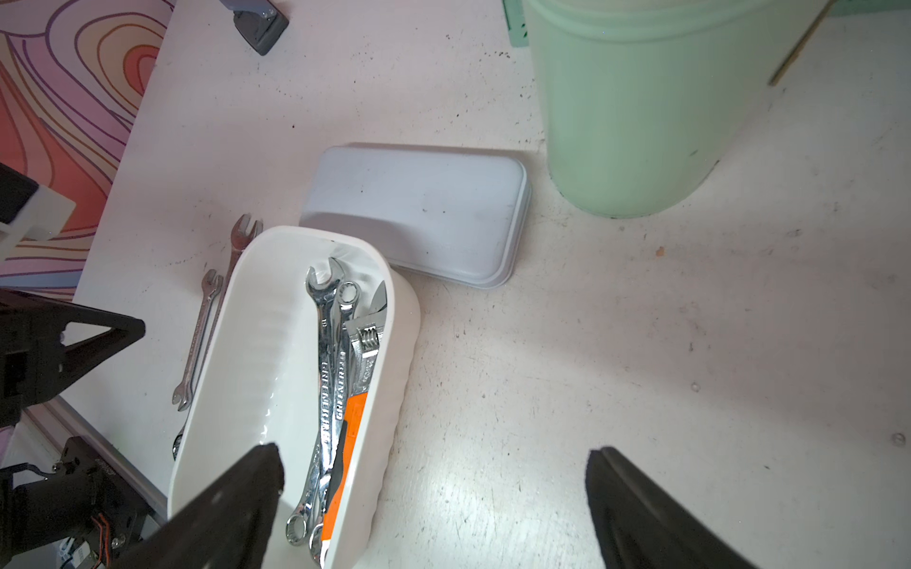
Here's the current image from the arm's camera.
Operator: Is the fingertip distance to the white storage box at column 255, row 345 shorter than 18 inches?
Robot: yes
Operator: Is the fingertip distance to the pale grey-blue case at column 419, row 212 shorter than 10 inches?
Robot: yes
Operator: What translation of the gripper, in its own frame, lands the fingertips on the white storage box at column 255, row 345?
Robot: left 7.0 inches / down 3.7 inches / forward 7.1 inches
